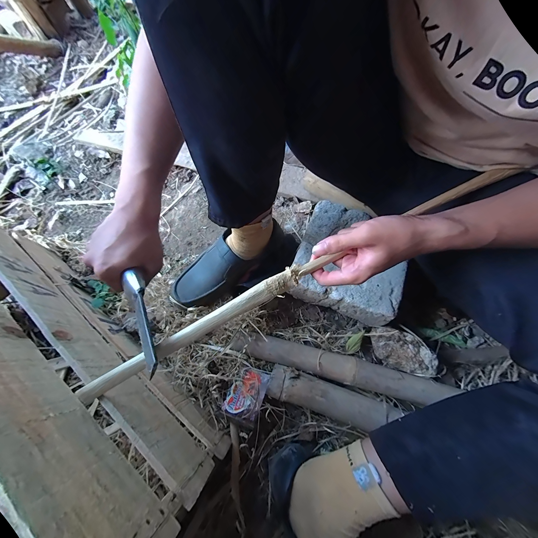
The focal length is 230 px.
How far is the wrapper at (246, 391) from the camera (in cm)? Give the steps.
Edges: (254, 368), (237, 419)
Real size: about 9.6 cm
Apparent size = sqrt((254 - 237)^2 + (419 - 368)^2) = 54 px
Depth = focal length * real size / apparent size = 230 * 9.6 / 54 = 40.9 cm
